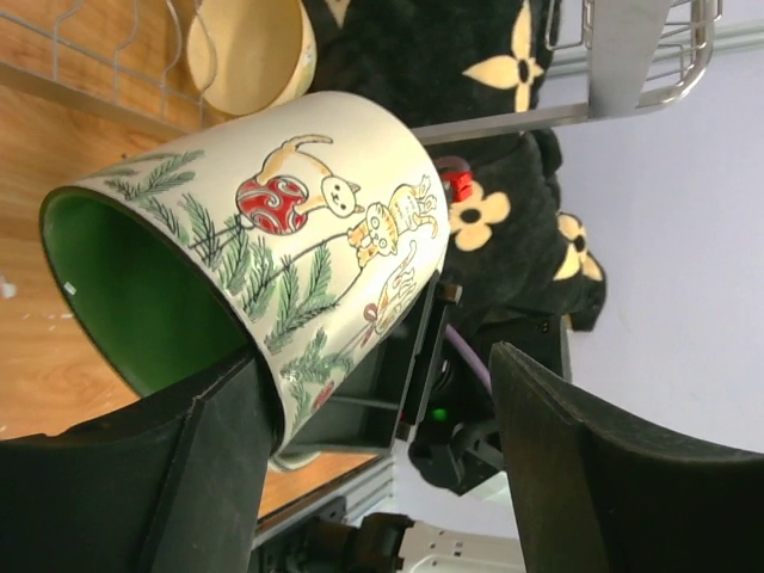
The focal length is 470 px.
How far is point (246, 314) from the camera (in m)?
0.113
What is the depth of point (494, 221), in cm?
62.3
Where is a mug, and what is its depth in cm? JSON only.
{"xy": [284, 229], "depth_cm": 12.5}
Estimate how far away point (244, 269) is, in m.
0.114
